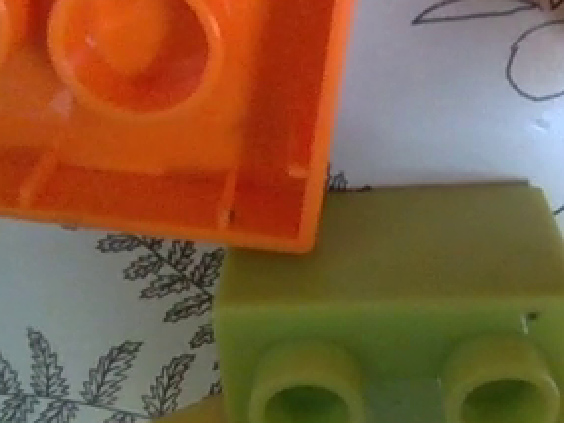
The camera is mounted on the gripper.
(1) Answer this for the image: the spot at [173, 406] closer to the camera than the spot at [70, 210]? Answer yes or no.
Solution: no
(2) Is the spot at [196, 394] located more distant from the camera compared to the green brick at pixel [398, 352]? Answer yes or no.
Solution: yes
(3) From where this photo was taken, how far away is the orange brick at pixel [44, 26]? [m]
Solution: 0.063
